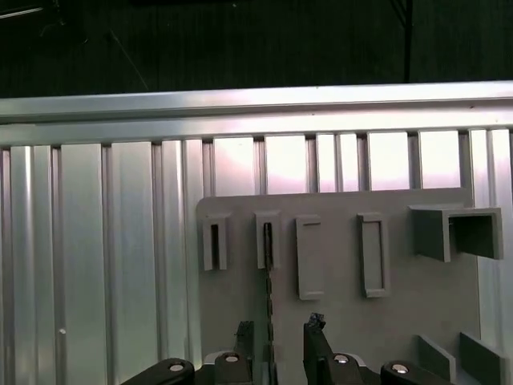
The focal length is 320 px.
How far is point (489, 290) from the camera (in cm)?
24.0
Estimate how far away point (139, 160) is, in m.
0.24
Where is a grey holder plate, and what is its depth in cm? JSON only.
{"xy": [348, 265], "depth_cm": 23.4}
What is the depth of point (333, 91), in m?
0.24
